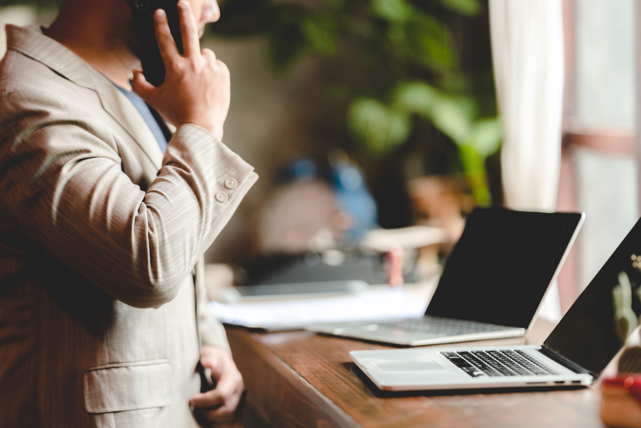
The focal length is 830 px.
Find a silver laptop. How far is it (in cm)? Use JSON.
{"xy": [484, 281], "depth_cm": 115.1}
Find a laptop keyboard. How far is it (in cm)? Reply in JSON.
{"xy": [444, 325], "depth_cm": 112.0}
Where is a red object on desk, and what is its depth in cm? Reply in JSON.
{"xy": [396, 265], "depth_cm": 161.3}
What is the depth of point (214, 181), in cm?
95.9
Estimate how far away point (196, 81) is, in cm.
99.6
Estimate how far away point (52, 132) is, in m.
0.915
